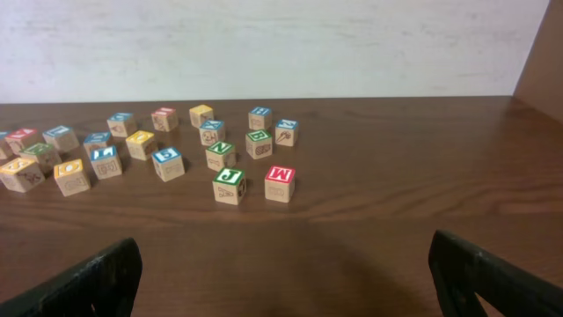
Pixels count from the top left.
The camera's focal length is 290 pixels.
1. With 0.4 m more along my pointing direction, would I still be short of the B-sided cube at (230, 181)? Answer yes or no.
no
2. Horizontal alignment with the B-sided cube at (230, 181) requires moving which way, left or right? Reply in plain English.
For alignment with the B-sided cube at (230, 181), the direction of travel is left.
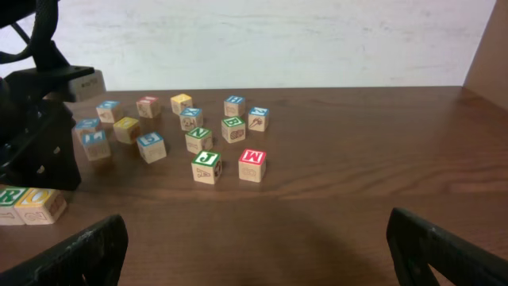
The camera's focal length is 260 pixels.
3. With 0.16 m more along my pointing direction, would I still be short of the B-sided cube at (207, 163)? Answer yes or no.
yes
4. Horizontal alignment with the B-sided cube at (207, 163) requires moving which way, left or right? Reply in plain English.
For alignment with the B-sided cube at (207, 163), the direction of travel is left.
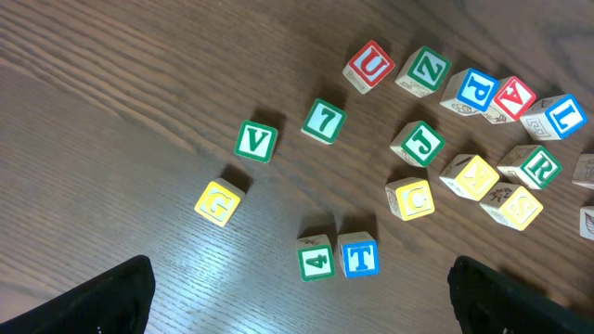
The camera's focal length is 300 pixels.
5. With 0.3 m more along my pointing direction, would I still be short of the yellow cube at (221, 198)? Answer yes or no.
no
6. Horizontal alignment with the yellow cube at (221, 198) requires moving which way, left or right? Reply in plain English.
For alignment with the yellow cube at (221, 198), the direction of travel is left.
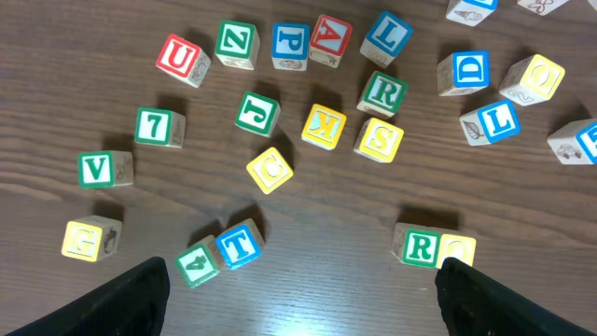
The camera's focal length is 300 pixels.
7. With 0.1 m more along my pointing direction, would I still be short of the B-sided cube at (183, 60)? Answer yes or no.
yes
8. Horizontal alignment with the yellow cube at (270, 171) requires moving which way, left or right? Reply in plain English.
For alignment with the yellow cube at (270, 171), the direction of travel is left.
